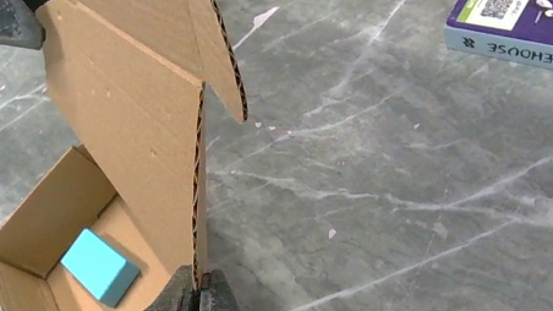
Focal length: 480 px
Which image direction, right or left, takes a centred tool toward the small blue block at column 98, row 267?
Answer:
left
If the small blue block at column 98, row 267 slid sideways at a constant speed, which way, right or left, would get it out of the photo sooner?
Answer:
left
